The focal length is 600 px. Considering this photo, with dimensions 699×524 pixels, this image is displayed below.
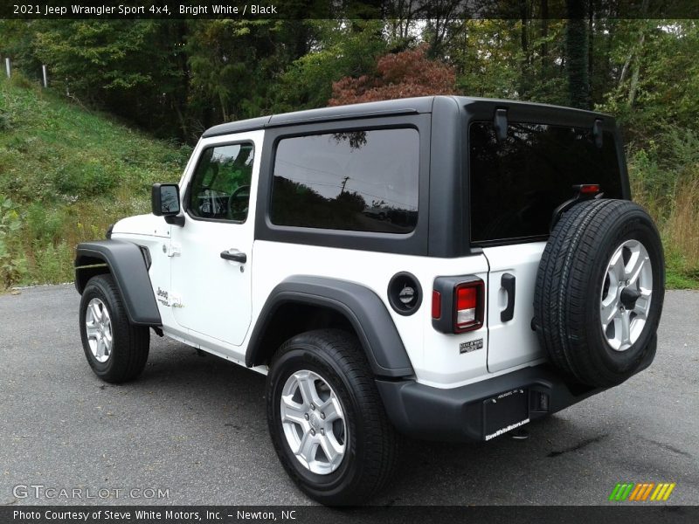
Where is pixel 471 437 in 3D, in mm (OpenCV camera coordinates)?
(510, 737, 2521)

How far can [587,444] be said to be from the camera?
12.1ft

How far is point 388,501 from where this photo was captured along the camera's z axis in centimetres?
304

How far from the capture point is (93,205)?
13297 mm

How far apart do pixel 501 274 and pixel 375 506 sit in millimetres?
1325

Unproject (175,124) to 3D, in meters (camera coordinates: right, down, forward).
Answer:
(-8.86, -7.00, 30.62)

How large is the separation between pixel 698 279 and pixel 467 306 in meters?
7.15

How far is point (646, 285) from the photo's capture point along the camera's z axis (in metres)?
2.99

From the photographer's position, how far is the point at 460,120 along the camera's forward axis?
257 cm

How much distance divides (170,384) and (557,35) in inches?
724

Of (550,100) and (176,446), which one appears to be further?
(550,100)

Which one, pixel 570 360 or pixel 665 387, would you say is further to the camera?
pixel 665 387

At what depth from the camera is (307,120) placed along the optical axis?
3.19 metres

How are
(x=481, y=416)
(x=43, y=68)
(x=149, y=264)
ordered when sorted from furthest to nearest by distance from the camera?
(x=43, y=68), (x=149, y=264), (x=481, y=416)

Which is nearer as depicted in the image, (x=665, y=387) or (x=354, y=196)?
(x=354, y=196)

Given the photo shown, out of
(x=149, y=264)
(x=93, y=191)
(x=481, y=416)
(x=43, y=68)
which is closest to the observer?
(x=481, y=416)

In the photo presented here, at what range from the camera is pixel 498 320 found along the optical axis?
2680mm

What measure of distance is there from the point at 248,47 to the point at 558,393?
24.5 meters

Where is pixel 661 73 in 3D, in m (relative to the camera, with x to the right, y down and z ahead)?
(8.05, -4.85, 15.52)

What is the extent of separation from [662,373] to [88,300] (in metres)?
4.68

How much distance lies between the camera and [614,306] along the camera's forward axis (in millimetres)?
2799

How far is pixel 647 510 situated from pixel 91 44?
29.6 m

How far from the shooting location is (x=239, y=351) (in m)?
3.54
